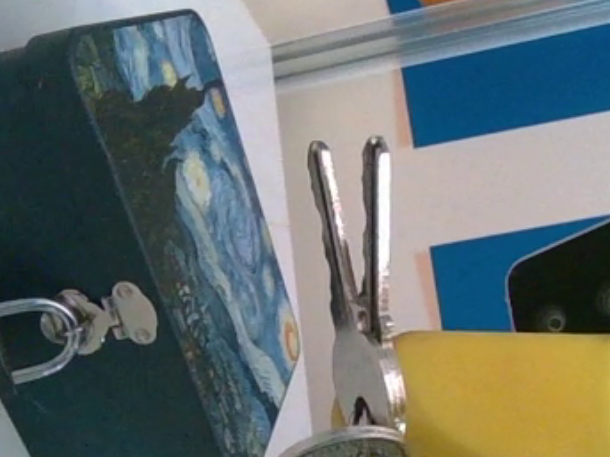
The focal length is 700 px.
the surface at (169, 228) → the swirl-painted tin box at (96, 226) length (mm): 28
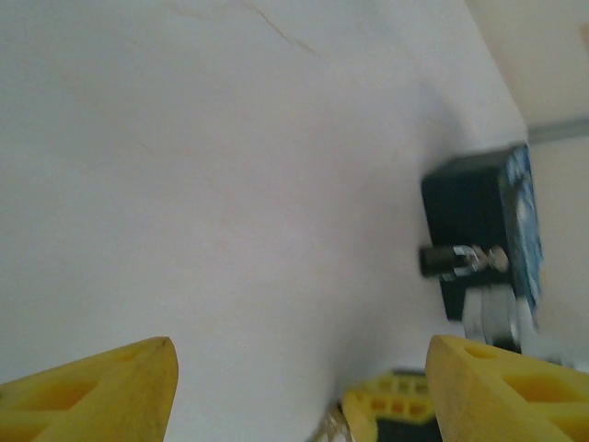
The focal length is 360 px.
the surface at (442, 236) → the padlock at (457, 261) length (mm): 31
